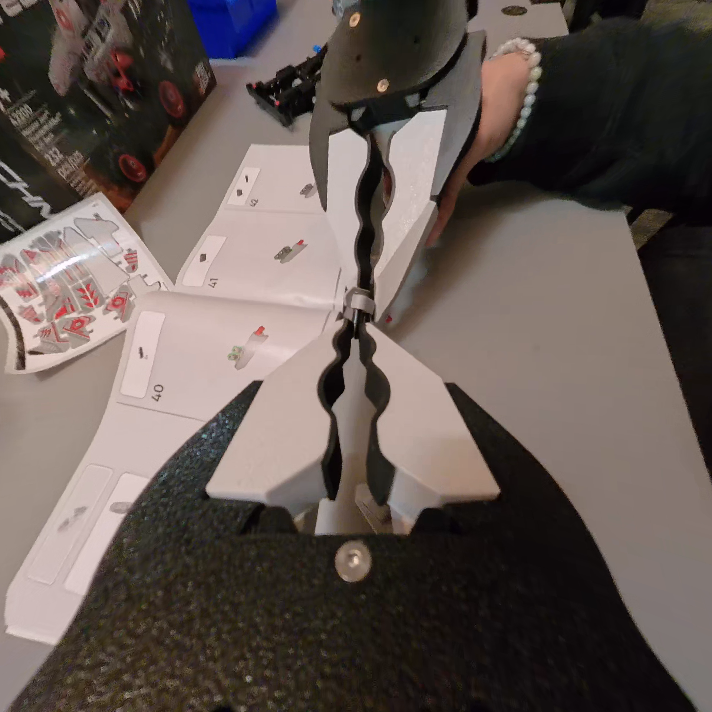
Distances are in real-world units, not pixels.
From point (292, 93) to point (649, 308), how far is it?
0.367 metres

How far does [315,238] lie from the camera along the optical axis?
0.241 m

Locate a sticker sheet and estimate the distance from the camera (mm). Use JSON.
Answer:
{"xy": [65, 281], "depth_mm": 231}

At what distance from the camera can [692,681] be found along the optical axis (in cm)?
12.1

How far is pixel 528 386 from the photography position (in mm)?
180

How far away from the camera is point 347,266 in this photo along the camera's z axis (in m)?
0.161

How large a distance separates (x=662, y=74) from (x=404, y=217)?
8.04 inches

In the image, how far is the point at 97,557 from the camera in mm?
150

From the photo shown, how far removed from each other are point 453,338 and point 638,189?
0.185 meters

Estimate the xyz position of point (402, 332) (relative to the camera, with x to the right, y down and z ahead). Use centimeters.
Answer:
(3.1, -1.6, 20.1)

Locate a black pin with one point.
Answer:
[356, 322]

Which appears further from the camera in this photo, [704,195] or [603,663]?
[704,195]

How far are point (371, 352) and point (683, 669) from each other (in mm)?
183

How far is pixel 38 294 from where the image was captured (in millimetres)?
226

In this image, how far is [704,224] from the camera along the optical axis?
23.7 centimetres

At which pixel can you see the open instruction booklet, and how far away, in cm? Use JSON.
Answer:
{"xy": [239, 269], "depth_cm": 22.7}

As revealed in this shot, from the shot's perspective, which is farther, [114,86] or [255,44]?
[255,44]

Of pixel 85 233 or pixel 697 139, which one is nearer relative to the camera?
pixel 697 139

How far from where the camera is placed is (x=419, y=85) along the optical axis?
0.140 meters

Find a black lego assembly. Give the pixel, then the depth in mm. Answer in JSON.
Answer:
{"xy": [289, 88], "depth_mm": 332}

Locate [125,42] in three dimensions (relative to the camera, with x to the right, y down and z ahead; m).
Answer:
(-0.192, -0.262, 0.249)
